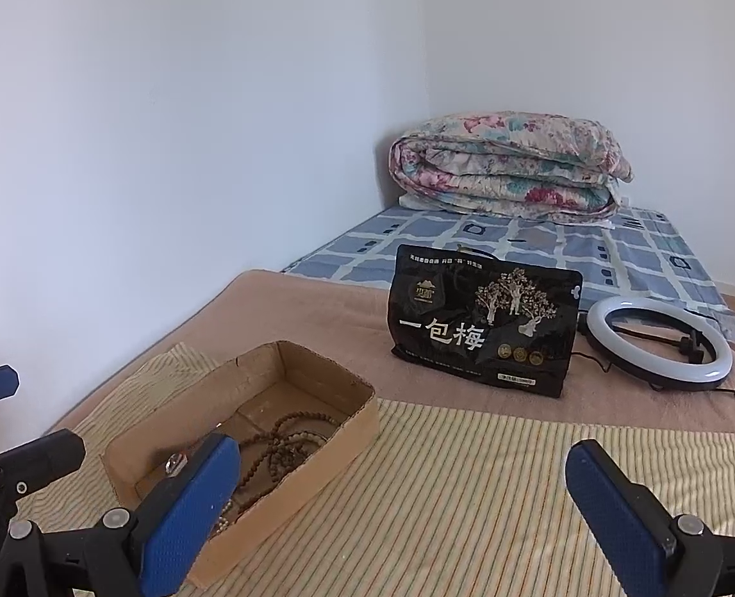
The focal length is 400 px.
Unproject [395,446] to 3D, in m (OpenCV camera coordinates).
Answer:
(0.028, 0.151, 0.384)

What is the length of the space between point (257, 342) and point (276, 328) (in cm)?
4.2

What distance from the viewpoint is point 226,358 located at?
0.552 metres

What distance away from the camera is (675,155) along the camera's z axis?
1.132 meters

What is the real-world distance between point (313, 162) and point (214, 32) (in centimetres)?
42.7

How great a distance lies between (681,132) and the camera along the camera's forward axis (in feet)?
3.534

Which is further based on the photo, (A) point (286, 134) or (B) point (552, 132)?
(B) point (552, 132)

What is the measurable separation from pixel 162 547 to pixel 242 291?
2.317ft

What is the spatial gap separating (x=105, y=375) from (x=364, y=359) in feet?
1.404

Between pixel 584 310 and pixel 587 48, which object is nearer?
pixel 584 310

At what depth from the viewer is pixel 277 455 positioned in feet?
1.197

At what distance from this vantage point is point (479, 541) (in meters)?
0.271

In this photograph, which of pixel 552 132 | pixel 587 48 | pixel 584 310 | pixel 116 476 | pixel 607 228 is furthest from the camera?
pixel 587 48

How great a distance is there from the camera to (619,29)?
1.024m

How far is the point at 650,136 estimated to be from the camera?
1158mm

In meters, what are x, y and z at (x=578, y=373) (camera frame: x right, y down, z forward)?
(0.272, 0.096, 0.453)

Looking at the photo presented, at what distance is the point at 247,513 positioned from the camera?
0.841ft
